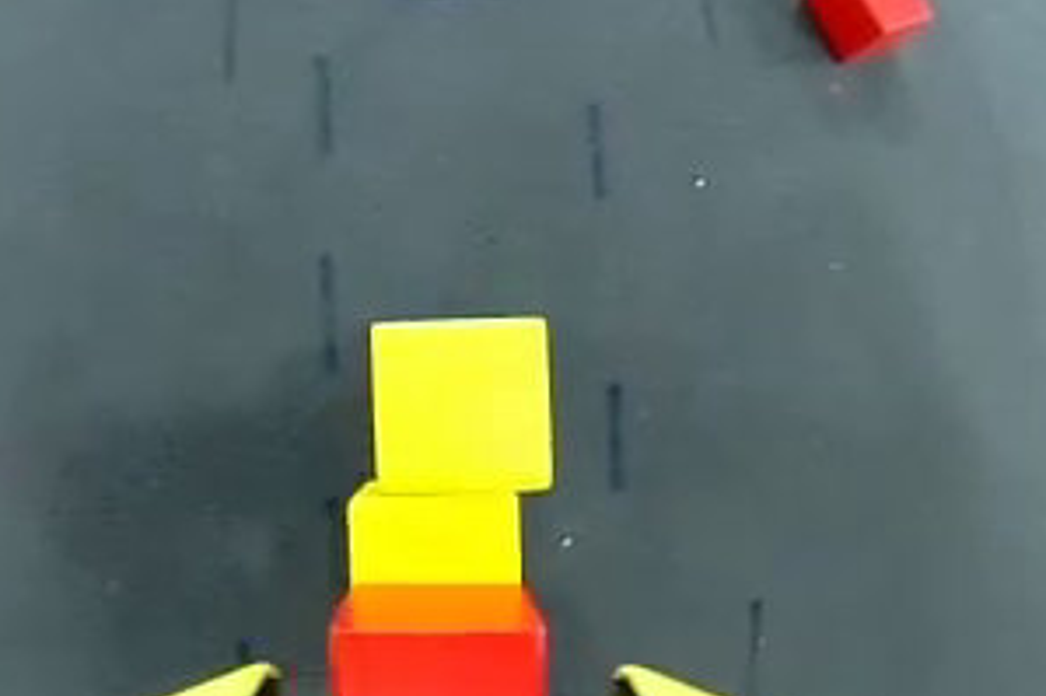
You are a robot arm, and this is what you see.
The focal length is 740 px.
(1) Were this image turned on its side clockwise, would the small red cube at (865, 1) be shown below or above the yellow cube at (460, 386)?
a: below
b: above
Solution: a: below
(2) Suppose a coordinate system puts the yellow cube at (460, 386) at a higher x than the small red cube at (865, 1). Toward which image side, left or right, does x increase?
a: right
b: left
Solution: b: left
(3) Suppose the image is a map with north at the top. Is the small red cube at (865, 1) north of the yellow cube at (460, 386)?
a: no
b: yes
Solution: b: yes
